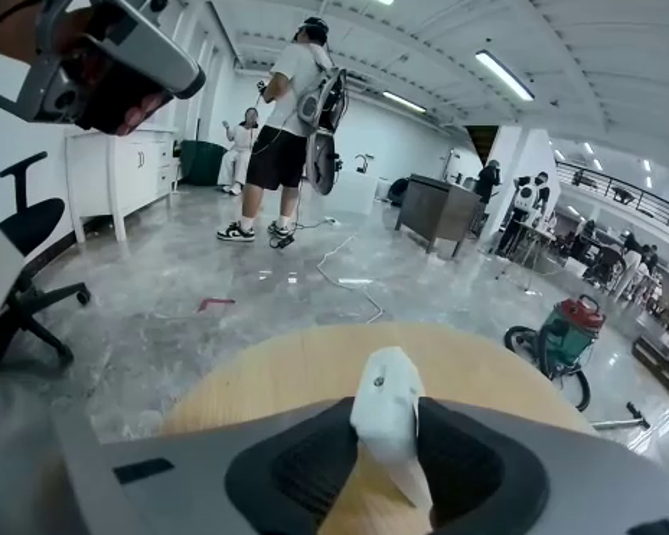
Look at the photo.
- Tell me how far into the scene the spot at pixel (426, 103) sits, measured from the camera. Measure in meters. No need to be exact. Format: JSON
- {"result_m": 4.41}
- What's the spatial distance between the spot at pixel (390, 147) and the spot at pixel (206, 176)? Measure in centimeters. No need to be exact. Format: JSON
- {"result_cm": 448}
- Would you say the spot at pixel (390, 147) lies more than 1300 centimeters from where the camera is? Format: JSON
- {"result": false}
